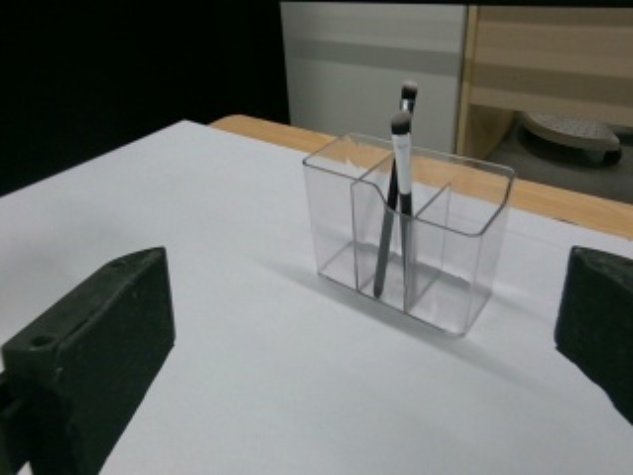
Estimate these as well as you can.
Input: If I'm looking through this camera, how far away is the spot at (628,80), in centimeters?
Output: Somewhere near 115.8 centimeters.
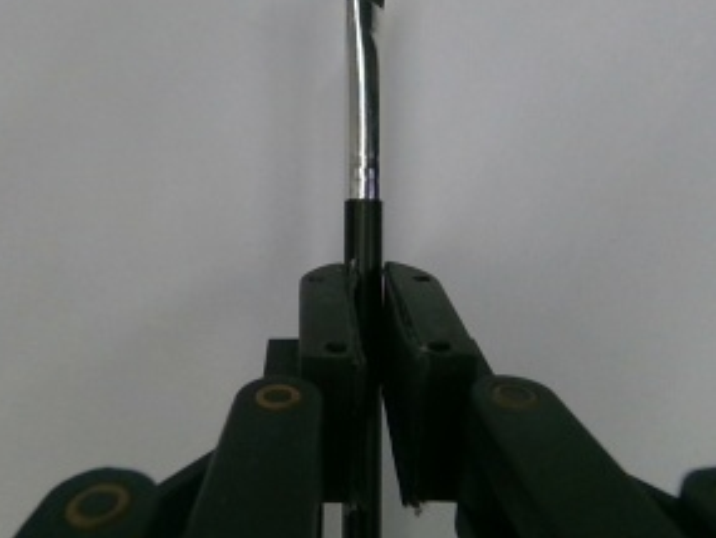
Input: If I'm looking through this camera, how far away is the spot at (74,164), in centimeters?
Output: Somewhere near 12.7 centimeters.
